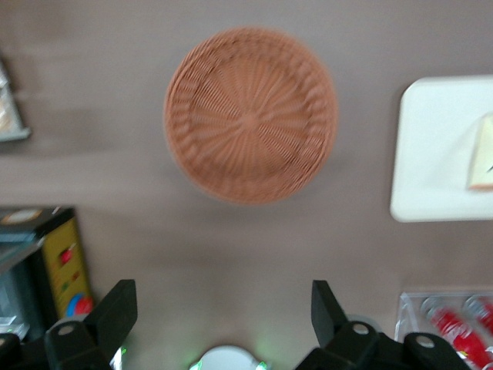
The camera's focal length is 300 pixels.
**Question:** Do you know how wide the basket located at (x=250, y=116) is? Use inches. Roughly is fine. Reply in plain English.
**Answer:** The real width of the basket located at (x=250, y=116) is roughly 11 in.

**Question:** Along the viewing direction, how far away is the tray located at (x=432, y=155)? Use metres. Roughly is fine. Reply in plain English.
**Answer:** Relative to the camera, the tray located at (x=432, y=155) sits at a depth of 0.56 m.

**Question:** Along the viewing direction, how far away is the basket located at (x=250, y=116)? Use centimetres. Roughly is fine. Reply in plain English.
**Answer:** The camera is separated from the basket located at (x=250, y=116) by 54 cm.

